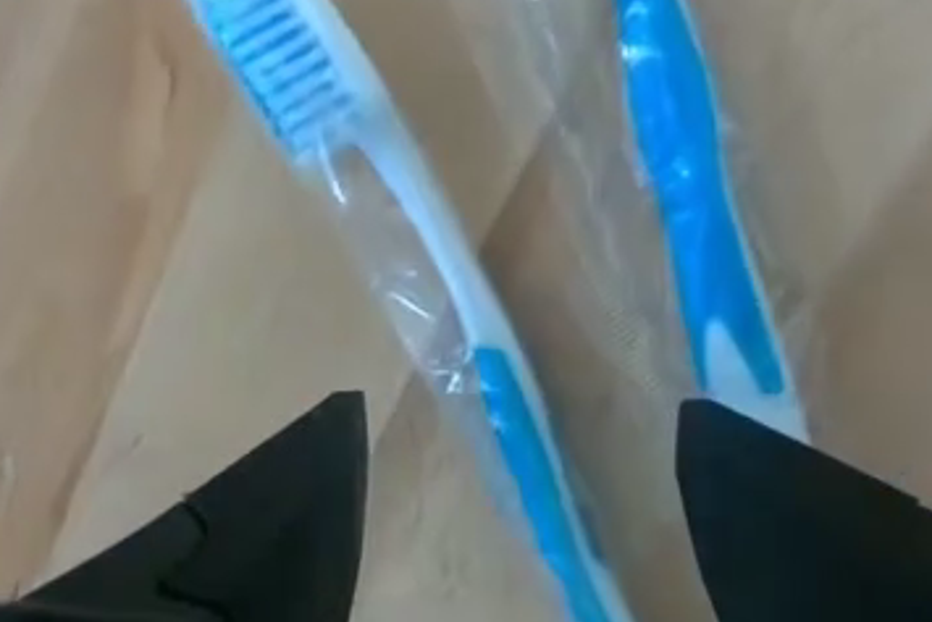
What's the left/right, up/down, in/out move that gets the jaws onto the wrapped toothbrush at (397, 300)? 0.7 in left, 0.3 in up and 1.0 in forward
